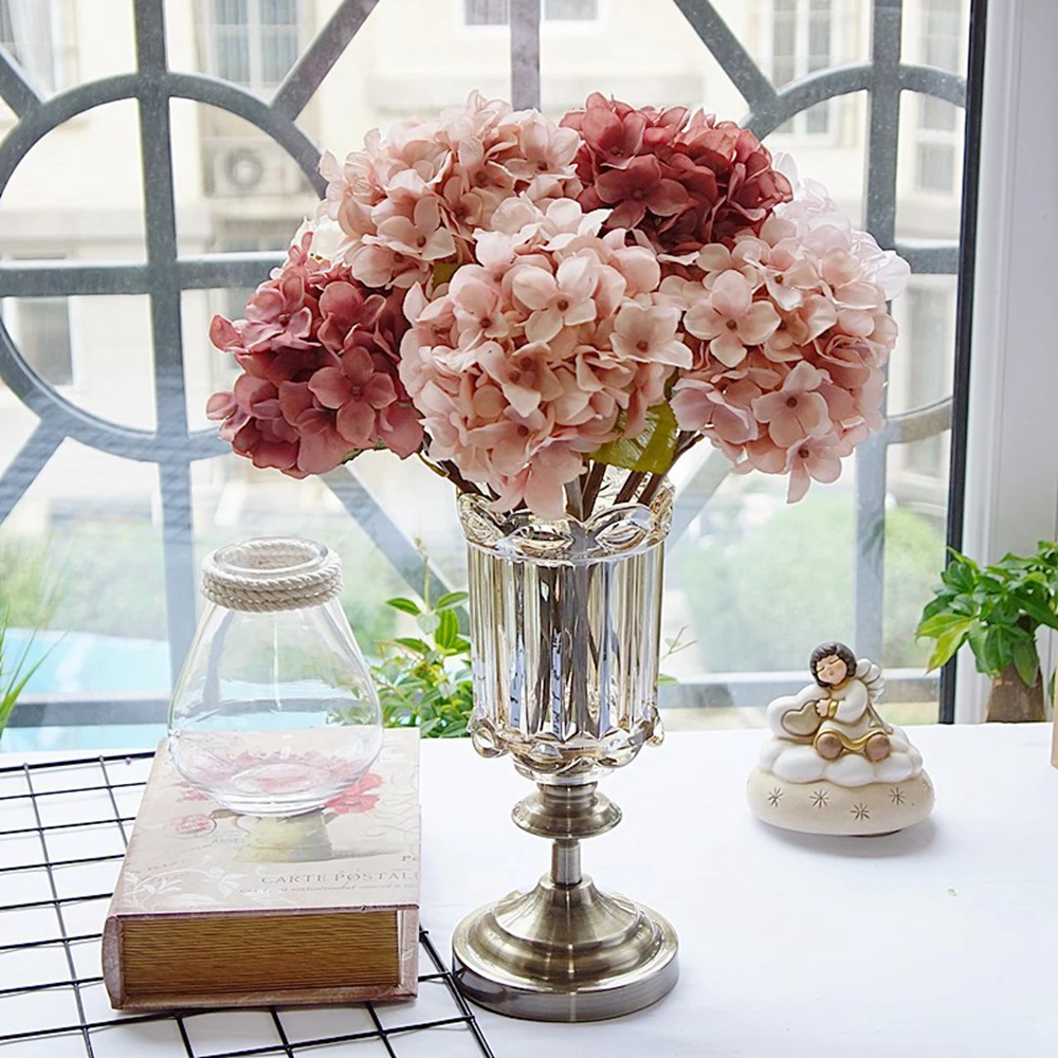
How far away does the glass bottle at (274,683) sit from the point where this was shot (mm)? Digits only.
1509

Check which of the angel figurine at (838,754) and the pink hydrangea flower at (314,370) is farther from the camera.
angel figurine

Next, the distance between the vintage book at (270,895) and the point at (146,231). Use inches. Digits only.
29.2

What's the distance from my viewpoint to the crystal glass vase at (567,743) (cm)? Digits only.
139.0

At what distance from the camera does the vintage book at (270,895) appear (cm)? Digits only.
139.7

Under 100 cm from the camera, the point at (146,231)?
Nope.

